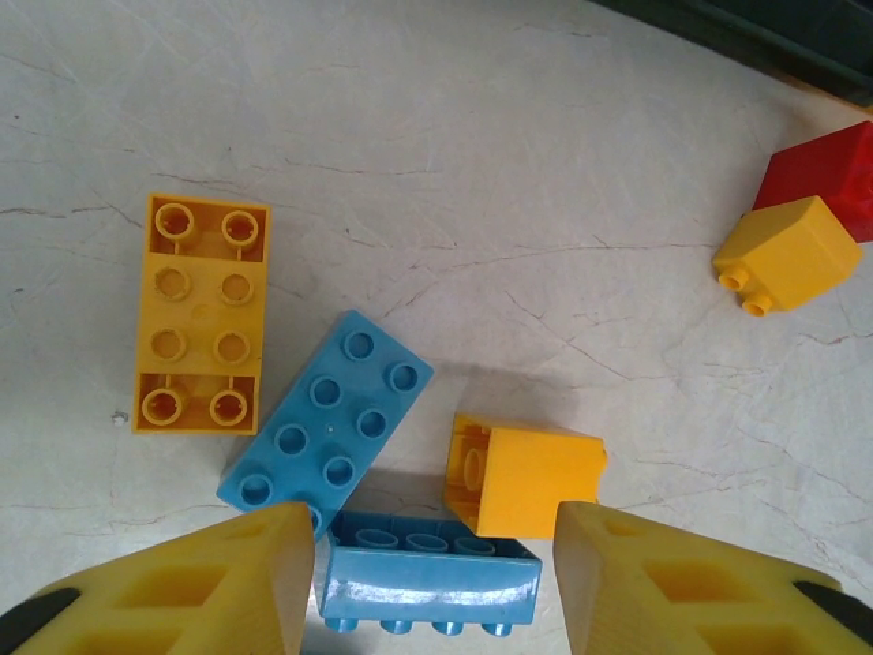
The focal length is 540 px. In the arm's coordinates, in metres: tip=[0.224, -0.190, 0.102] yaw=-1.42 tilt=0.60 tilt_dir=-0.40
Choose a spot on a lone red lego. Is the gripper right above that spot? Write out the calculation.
Lone red lego: pixel (835, 171)
Going straight down, the gripper lands at: (356, 462)
Gap right in the image ≈ 0.173 m
Gap up in the image ≈ 0.097 m
Image right, in the arm's axes = (cos(yaw), sin(yaw)) = (cos(-1.42), sin(-1.42)) = (0.150, -0.989)
Image up, in the arm's axes = (-sin(yaw), cos(yaw)) = (0.989, 0.150)
Move = gap right * image right + gap up * image up = 0.173 * (0.150, -0.989) + 0.097 * (0.989, 0.150) = (0.122, -0.157) m
Target = tip + move = (0.224, -0.190) + (0.122, -0.157) = (0.346, -0.347) m
Distance to move = sqrt(0.122^2 + (-0.157)^2) = 0.199 m
Lined up (within 0.02 m)? 0.199 >= 0.02, so no
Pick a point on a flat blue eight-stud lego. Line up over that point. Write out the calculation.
Flat blue eight-stud lego: pixel (328, 410)
Going straight down, the gripper lands at: (356, 462)
Gap right in the image ≈ -0.008 m
Gap up in the image ≈ 0.015 m
Image right, in the arm's axes = (cos(yaw), sin(yaw)) = (cos(-1.42), sin(-1.42)) = (0.150, -0.989)
Image up, in the arm's axes = (-sin(yaw), cos(yaw)) = (0.989, 0.150)
Move = gap right * image right + gap up * image up = -0.008 * (0.150, -0.989) + 0.015 * (0.989, 0.150) = (0.014, 0.010) m
Target = tip + move = (0.224, -0.190) + (0.014, 0.010) = (0.238, -0.180) m
Distance to move = sqrt(0.014^2 + 0.010^2) = 0.017 m
Lined up to begin with (within 0.02 m)? 0.017 < 0.02, so yes
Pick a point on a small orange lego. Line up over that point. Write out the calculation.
Small orange lego: pixel (525, 475)
Going straight down, the gripper lands at: (356, 462)
Gap right in the image ≈ 0.048 m
Gap up in the image ≈ -0.004 m
Image right, in the arm's axes = (cos(yaw), sin(yaw)) = (cos(-1.42), sin(-1.42)) = (0.150, -0.989)
Image up, in the arm's axes = (-sin(yaw), cos(yaw)) = (0.989, 0.150)
Move = gap right * image right + gap up * image up = 0.048 * (0.150, -0.989) + (-0.004) * (0.989, 0.150) = (0.003, -0.048) m
Target = tip + move = (0.224, -0.190) + (0.003, -0.048) = (0.227, -0.238) m
Distance to move = sqrt(0.003^2 + (-0.048)^2) = 0.048 m
Lined up to begin with (within 0.02 m)? 0.048 >= 0.02, so no
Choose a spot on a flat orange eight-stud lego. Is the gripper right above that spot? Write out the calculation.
Flat orange eight-stud lego: pixel (202, 314)
Going straight down, the gripper lands at: (356, 462)
Gap right in the image ≈ -0.041 m
Gap up in the image ≈ 0.042 m
Image right, in the arm's axes = (cos(yaw), sin(yaw)) = (cos(-1.42), sin(-1.42)) = (0.150, -0.989)
Image up, in the arm's axes = (-sin(yaw), cos(yaw)) = (0.989, 0.150)
Move = gap right * image right + gap up * image up = -0.041 * (0.150, -0.989) + 0.042 * (0.989, 0.150) = (0.035, 0.047) m
Target = tip + move = (0.224, -0.190) + (0.035, 0.047) = (0.259, -0.143) m
Distance to move = sqrt(0.035^2 + 0.047^2) = 0.059 m
Lined up (within 0.02 m)? 0.059 >= 0.02, so no
